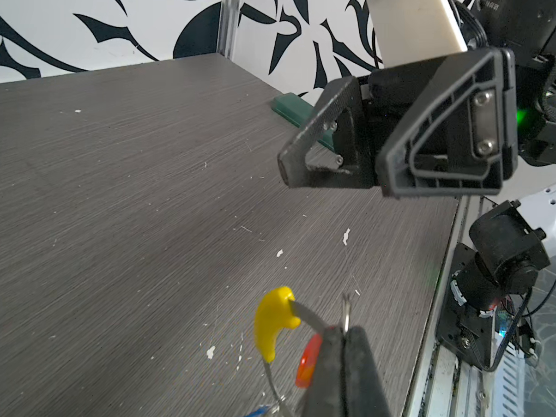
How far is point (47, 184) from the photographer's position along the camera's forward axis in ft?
1.448

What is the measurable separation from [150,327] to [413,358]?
28.9 cm

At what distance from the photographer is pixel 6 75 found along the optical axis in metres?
0.583

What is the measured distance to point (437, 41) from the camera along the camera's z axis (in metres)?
0.150

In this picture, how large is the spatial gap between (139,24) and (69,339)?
0.594 m

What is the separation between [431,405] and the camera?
1.088ft

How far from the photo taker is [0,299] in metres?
0.345

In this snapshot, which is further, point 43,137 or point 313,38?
point 313,38

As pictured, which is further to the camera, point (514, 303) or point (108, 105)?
point (108, 105)

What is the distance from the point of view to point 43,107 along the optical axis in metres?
0.535

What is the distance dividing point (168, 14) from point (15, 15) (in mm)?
264

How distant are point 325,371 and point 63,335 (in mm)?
327

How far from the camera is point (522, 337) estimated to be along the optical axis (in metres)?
0.401

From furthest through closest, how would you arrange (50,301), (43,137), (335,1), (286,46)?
(286,46), (335,1), (43,137), (50,301)

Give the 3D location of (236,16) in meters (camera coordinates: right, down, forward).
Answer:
(-0.108, -0.478, 0.813)

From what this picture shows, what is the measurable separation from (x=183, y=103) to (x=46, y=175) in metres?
0.260

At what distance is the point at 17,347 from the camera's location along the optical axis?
0.322 m

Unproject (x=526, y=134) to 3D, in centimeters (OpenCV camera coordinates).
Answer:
(19.2, -5.3, 20.2)

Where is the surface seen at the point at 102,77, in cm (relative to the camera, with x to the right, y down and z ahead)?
(-31.8, -23.3, 63.2)

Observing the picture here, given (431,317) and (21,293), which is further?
(431,317)

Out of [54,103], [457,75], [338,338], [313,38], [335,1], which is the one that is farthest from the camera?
[313,38]

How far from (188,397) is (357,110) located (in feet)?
0.906

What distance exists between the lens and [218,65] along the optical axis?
0.782 m
